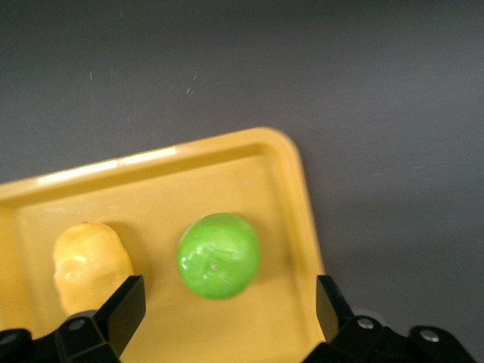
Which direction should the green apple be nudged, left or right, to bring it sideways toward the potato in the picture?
Left.
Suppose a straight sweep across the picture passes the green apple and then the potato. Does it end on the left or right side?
Left.
